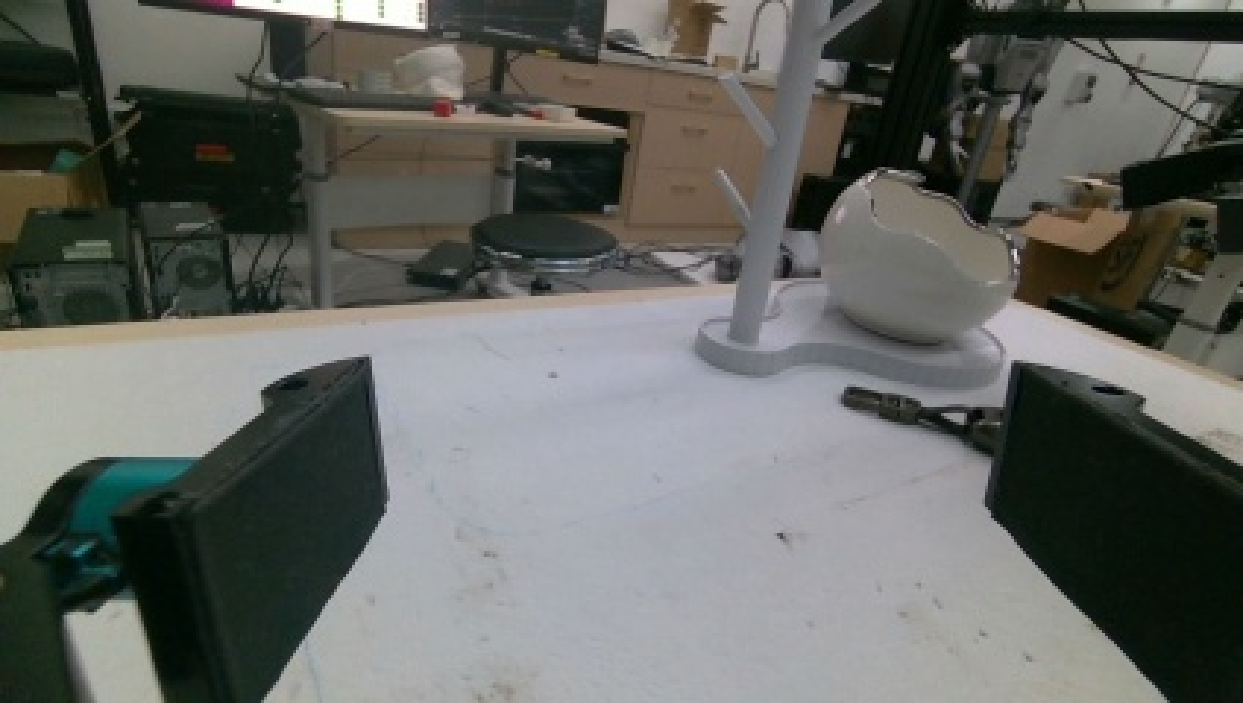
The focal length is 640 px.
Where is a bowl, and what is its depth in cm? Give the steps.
Pixel: (916, 268)
Endpoints: (829, 211), (990, 318)
Span in the image = √((990 − 829)² + (318 − 211)²) = 193 px
True span ≈ 12.7 cm
Distance from the camera = focal length × true span / span in the image = 640 × 12.7 / 193 = 42.1 cm
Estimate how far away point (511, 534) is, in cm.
23.4
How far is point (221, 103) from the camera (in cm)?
220.5
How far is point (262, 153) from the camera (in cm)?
229.8
